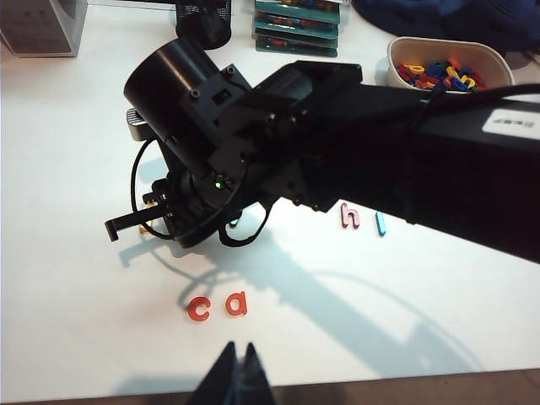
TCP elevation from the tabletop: 0.297m
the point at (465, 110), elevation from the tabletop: 0.298m
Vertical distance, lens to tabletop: 0.399m
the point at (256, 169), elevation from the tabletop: 0.238m
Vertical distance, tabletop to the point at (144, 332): 0.000m
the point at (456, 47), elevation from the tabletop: 0.042m
